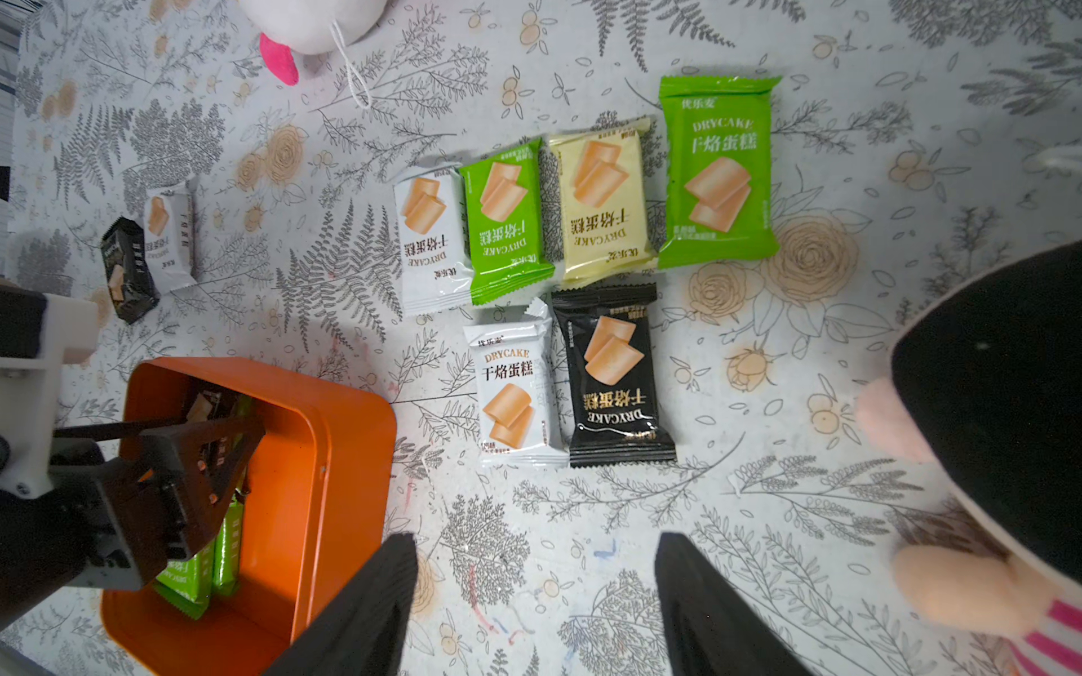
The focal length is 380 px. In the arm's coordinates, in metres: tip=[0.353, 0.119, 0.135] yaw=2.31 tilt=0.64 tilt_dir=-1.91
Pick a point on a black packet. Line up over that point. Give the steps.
Black packet: at (617, 432)
Where the gripper would land: (607, 463)
Error right in the image ≈ 0.006 m
Error up in the image ≈ 0.014 m
Image right, in the arm's axes = (cos(yaw), sin(yaw)) = (cos(2.31), sin(2.31)) = (-0.674, 0.739)
Image up, in the arm's axes = (-sin(yaw), cos(yaw)) = (-0.739, -0.674)
Move = error right × image right + error up × image up = 0.006 × (-0.674, 0.739) + 0.014 × (-0.739, -0.674) = (-0.014, -0.005) m
New position = tip + move = (0.353, 0.119) + (-0.014, -0.005) = (0.339, 0.114) m
Distance to move = √((-0.014)² + (-0.005)²) = 0.015 m
Lined up to begin with (within 0.02 m)? 0.015 < 0.02, so yes
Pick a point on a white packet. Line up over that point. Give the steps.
White packet: at (520, 421)
Where the gripper would land: (607, 463)
Error right in the image ≈ -0.047 m
Error up in the image ≈ 0.018 m
Image right, in the arm's axes = (cos(yaw), sin(yaw)) = (cos(2.31), sin(2.31)) = (-0.674, 0.739)
Image up, in the arm's axes = (-sin(yaw), cos(yaw)) = (-0.739, -0.674)
Move = error right × image right + error up × image up = -0.047 × (-0.674, 0.739) + 0.018 × (-0.739, -0.674) = (0.018, -0.047) m
New position = tip + move = (0.353, 0.119) + (0.018, -0.047) = (0.371, 0.072) m
Distance to move = √(0.018² + (-0.047)²) = 0.050 m
Lined up to begin with (within 0.02 m)? 0.050 ≥ 0.02, so no
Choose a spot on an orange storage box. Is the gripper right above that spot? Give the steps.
Orange storage box: at (321, 461)
Where the gripper would land: (607, 463)
Error right in the image ≈ -0.147 m
Error up in the image ≈ -0.003 m
Image right, in the arm's axes = (cos(yaw), sin(yaw)) = (cos(2.31), sin(2.31)) = (-0.674, 0.739)
Image up, in the arm's axes = (-sin(yaw), cos(yaw)) = (-0.739, -0.674)
Move = error right × image right + error up × image up = -0.147 × (-0.674, 0.739) + (-0.003) × (-0.739, -0.674) = (0.101, -0.107) m
New position = tip + move = (0.353, 0.119) + (0.101, -0.107) = (0.454, 0.012) m
Distance to move = √(0.101² + (-0.107)²) = 0.147 m
Lined up (within 0.02 m)? 0.147 ≥ 0.02, so no
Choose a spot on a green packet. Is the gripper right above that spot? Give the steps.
Green packet: at (715, 109)
Where the gripper would land: (607, 463)
Error right in the image ≈ 0.055 m
Error up in the image ≈ 0.158 m
Image right, in the arm's axes = (cos(yaw), sin(yaw)) = (cos(2.31), sin(2.31)) = (-0.674, 0.739)
Image up, in the arm's axes = (-sin(yaw), cos(yaw)) = (-0.739, -0.674)
Move = error right × image right + error up × image up = 0.055 × (-0.674, 0.739) + 0.158 × (-0.739, -0.674) = (-0.154, -0.066) m
New position = tip + move = (0.353, 0.119) + (-0.154, -0.066) = (0.199, 0.053) m
Distance to move = √((-0.154)² + (-0.066)²) = 0.168 m
Lined up (within 0.02 m)? 0.168 ≥ 0.02, so no
